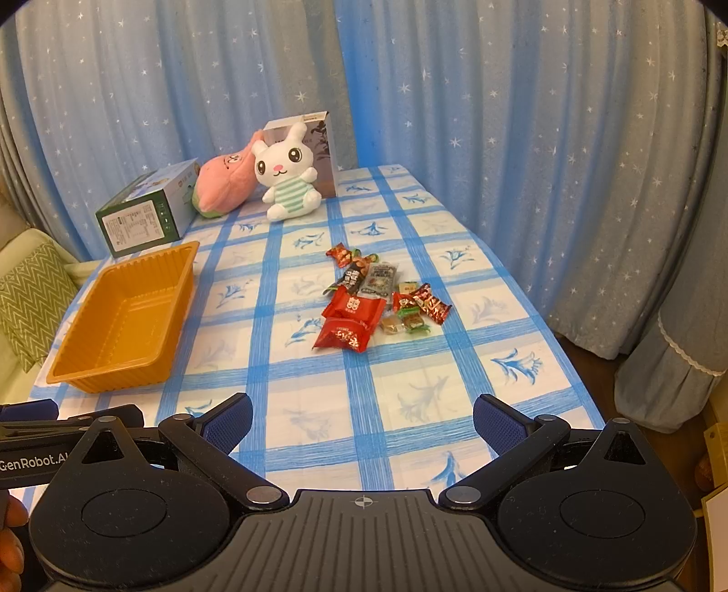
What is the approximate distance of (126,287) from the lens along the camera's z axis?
1.679 feet

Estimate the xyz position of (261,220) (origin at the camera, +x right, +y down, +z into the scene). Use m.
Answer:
(-0.212, -0.199, 0.676)

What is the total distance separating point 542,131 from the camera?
74.8cm

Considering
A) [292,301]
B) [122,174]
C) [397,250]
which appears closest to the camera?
[292,301]

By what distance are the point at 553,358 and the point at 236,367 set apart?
0.37m

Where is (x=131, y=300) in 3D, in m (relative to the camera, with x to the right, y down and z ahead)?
(-0.421, -0.028, 0.517)

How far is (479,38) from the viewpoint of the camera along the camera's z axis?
58.7cm

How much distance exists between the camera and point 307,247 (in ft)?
1.87

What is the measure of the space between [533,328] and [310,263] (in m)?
0.34

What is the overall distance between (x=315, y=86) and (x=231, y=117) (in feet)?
0.94

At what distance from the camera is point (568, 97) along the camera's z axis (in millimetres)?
661

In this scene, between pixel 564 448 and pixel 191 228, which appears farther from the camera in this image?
pixel 191 228

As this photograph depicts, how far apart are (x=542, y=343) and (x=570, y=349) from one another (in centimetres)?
113.9

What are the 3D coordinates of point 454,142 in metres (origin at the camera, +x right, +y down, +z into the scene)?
(0.245, -0.461, 0.803)

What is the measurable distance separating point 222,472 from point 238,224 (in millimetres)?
698

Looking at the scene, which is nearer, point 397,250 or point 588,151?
point 397,250

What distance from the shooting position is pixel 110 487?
0.05 m

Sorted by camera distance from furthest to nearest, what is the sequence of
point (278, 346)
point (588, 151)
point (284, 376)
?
1. point (588, 151)
2. point (278, 346)
3. point (284, 376)

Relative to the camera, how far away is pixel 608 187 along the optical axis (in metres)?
0.83

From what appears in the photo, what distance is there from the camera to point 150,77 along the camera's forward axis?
67.6 cm

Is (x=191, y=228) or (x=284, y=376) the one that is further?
(x=191, y=228)

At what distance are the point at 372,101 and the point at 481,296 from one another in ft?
2.14

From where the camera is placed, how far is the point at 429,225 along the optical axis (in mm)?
589
